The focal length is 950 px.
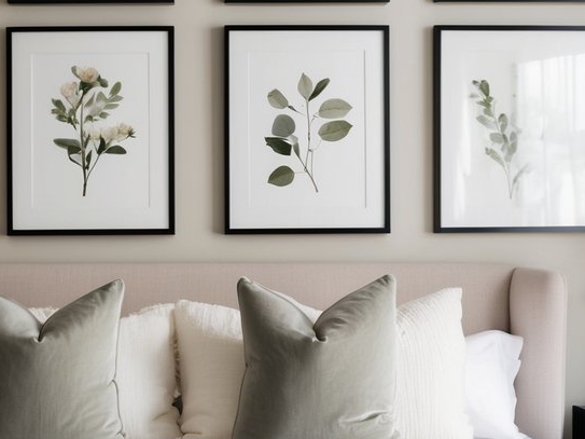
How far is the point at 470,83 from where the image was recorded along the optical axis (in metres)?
3.09

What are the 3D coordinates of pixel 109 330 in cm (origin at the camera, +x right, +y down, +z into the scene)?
(-46, 28, 236)

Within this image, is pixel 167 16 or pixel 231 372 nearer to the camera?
pixel 231 372

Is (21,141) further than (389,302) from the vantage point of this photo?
Yes

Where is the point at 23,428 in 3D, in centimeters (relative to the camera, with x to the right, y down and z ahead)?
(-64, 50, 223)

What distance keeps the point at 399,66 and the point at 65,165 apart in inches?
43.8

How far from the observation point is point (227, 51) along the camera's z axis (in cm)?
297

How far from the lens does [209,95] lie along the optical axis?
2996 millimetres

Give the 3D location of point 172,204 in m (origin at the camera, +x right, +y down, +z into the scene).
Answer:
(-0.38, -0.05, 2.97)

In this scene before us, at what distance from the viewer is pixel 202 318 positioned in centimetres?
262

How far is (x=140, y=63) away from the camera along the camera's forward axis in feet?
9.67

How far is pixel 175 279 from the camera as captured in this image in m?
2.90

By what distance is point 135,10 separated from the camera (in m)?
2.96

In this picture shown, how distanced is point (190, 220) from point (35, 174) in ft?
1.68

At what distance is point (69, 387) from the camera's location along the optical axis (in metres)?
2.27

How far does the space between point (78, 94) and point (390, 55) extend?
100cm

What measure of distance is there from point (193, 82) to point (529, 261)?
4.00ft

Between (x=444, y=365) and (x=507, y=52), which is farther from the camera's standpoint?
(x=507, y=52)

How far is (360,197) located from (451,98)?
43 cm

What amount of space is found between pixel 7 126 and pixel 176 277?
71cm

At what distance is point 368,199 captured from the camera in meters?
3.05
